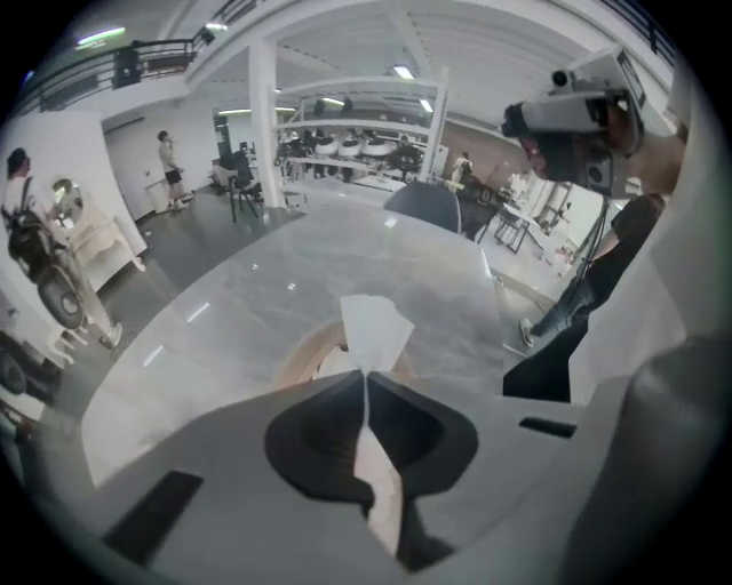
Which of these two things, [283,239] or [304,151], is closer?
[283,239]

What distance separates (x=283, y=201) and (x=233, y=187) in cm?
84.3

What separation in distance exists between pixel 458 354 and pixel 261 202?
3431 mm

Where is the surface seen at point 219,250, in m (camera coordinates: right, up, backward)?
(-1.664, 0.446, -1.597)

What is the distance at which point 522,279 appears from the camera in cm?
199.5

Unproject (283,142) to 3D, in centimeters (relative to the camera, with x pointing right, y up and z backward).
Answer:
(-113.6, 205.5, -182.0)

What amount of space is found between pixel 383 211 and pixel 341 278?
452 millimetres

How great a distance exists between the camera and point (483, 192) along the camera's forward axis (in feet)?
4.31

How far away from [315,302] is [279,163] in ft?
8.51

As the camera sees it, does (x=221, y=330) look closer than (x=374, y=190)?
Yes

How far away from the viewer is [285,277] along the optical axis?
0.39 metres

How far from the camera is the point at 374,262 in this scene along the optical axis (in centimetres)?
45.0

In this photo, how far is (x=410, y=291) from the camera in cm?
38.5

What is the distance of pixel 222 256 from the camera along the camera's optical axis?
1.54 metres

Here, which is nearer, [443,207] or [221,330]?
[221,330]

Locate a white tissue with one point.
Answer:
(375, 328)

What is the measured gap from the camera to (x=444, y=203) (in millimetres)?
829

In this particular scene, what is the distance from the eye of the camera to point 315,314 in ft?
1.05
